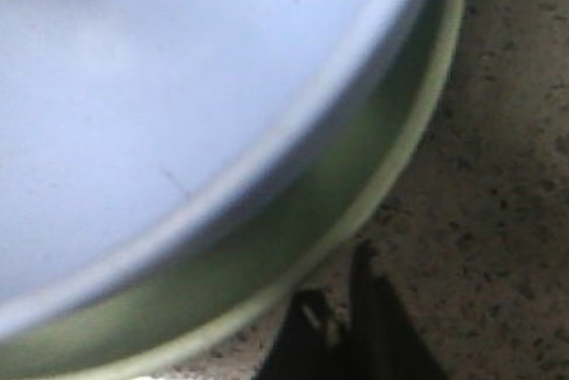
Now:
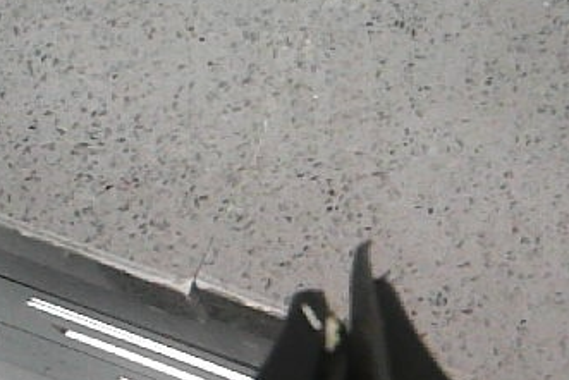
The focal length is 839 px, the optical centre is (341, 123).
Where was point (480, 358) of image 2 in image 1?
out of view
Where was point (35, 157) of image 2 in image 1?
out of view
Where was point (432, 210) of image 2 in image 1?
out of view
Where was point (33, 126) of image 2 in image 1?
out of view
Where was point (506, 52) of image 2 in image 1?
out of view
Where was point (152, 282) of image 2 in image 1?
out of view
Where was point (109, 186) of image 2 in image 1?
out of view
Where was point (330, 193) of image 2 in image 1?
out of view
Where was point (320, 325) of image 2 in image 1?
on the gripper
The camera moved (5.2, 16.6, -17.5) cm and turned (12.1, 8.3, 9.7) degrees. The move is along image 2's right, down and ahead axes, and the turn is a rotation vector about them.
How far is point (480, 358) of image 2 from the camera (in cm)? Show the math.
Match in image 1: out of view, so can't triangulate
Estimated depth ~ 23.9 cm
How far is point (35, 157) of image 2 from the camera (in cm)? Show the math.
Match in image 1: out of view, so can't triangulate
Estimated depth ~ 27.0 cm
